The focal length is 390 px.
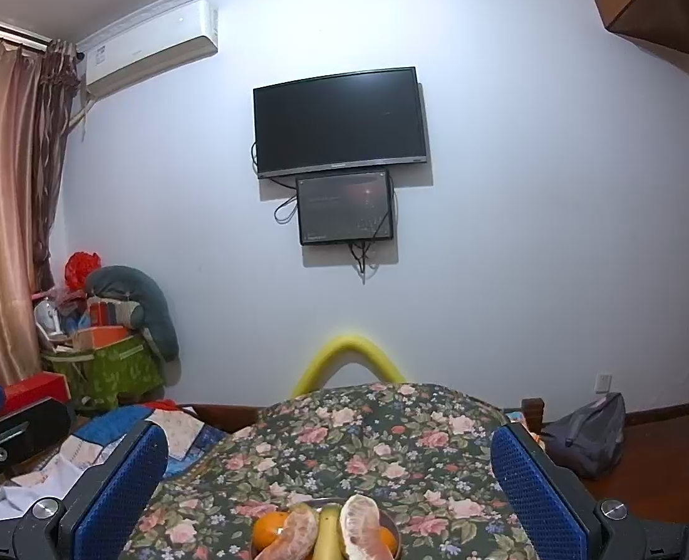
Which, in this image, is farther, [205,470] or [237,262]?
[237,262]

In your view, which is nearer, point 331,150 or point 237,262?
point 331,150

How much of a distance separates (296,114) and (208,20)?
2.520 feet

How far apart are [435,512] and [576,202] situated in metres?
1.515

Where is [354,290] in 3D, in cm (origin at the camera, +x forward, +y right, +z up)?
(169.0, 4.2, -4.3)

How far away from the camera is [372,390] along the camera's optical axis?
0.883 m

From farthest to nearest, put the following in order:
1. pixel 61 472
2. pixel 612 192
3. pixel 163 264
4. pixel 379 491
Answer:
pixel 163 264 → pixel 612 192 → pixel 61 472 → pixel 379 491

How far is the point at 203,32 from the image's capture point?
1540mm

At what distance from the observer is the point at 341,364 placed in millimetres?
1709

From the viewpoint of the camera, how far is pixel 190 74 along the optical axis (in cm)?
171.4

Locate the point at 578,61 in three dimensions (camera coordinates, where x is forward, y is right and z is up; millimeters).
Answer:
(1400, 1125, 1082)

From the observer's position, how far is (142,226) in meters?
1.827

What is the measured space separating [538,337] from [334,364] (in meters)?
0.941

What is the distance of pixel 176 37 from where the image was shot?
5.113ft

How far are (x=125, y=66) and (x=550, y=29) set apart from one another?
216.8 centimetres

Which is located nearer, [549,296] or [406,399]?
[406,399]

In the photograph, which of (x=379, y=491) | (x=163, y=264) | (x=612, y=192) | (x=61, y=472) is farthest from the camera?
(x=163, y=264)

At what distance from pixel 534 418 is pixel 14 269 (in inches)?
90.03

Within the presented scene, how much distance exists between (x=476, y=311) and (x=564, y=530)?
64.22 inches

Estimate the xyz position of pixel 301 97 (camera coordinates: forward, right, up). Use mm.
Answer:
(1572, -179, 807)

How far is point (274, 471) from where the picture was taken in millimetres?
618

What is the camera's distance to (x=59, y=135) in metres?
1.747

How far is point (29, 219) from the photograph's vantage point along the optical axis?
1.603m
